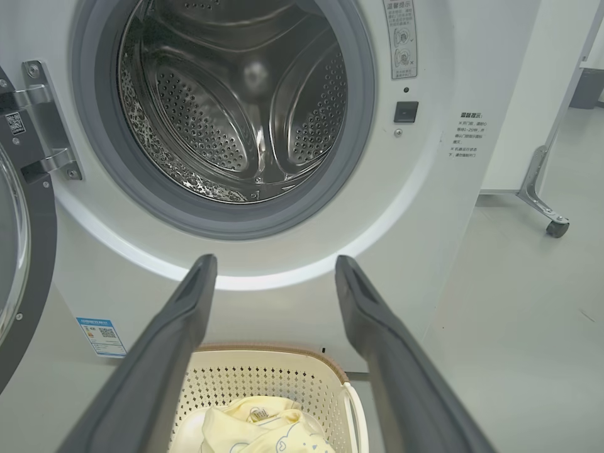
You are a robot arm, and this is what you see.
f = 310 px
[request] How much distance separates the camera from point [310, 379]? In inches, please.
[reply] The camera is 18.5 inches from point [310, 379].
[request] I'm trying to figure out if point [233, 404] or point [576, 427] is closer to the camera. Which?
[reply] Going with point [233, 404].
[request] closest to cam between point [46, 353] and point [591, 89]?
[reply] Point [46, 353] is closer.
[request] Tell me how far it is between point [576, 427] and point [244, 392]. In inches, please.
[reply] 21.3 inches or so.
